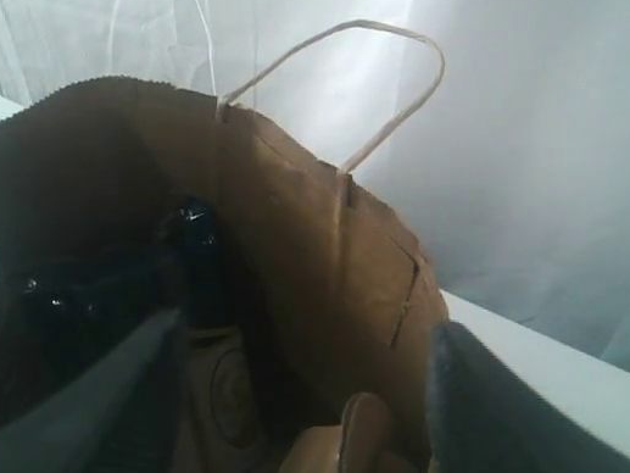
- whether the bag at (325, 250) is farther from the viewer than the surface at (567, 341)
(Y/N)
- N
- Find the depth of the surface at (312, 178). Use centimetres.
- about 23.0 centimeters
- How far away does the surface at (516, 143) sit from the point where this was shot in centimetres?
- about 49.2 centimeters
